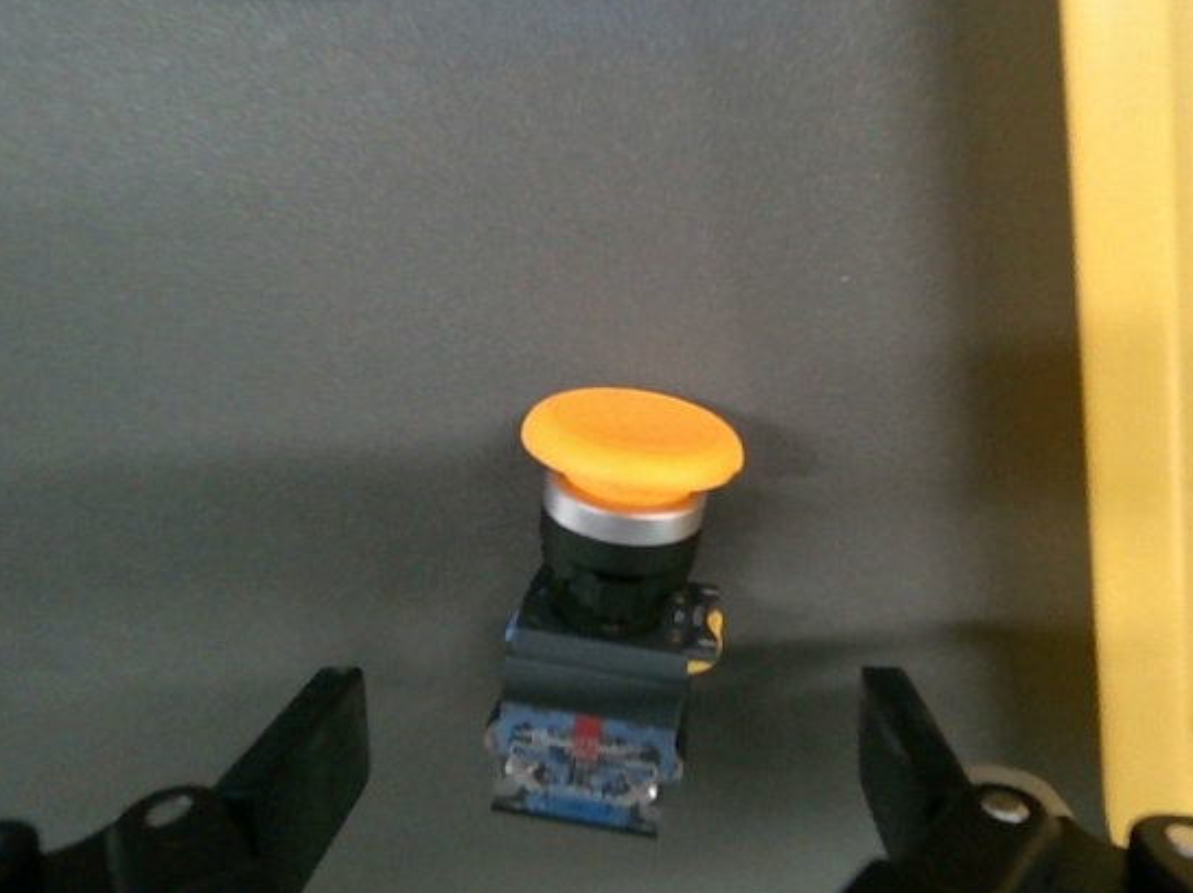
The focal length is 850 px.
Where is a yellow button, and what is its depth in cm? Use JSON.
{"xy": [633, 449], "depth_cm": 15.5}
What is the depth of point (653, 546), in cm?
15.5
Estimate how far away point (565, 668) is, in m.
0.158
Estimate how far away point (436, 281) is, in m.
0.166
